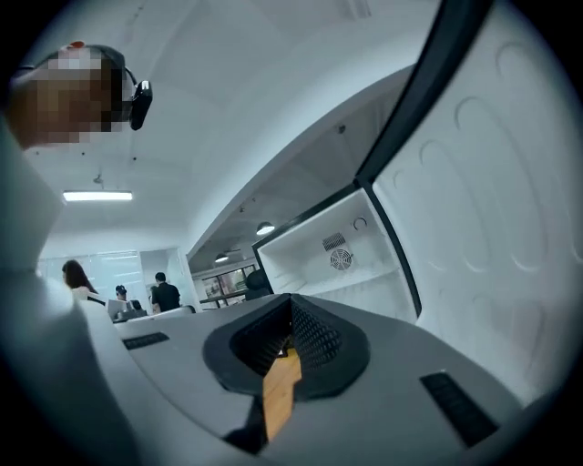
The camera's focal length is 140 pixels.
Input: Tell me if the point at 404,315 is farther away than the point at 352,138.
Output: No
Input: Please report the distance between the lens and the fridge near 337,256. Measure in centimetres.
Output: From the viewpoint of this photo, the fridge near 337,256 is 50.6 centimeters away.
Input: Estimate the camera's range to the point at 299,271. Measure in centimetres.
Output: Relative to the camera, the point at 299,271 sits at a depth of 56.1 centimeters.
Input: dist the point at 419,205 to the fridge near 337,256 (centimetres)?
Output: The segment joining the point at 419,205 and the fridge near 337,256 has a length of 39.4 centimeters.
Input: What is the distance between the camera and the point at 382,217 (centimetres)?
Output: The picture puts the point at 382,217 at a depth of 21.7 centimeters.
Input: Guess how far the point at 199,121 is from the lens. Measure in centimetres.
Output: Relative to the camera, the point at 199,121 sits at a depth of 176.3 centimeters.
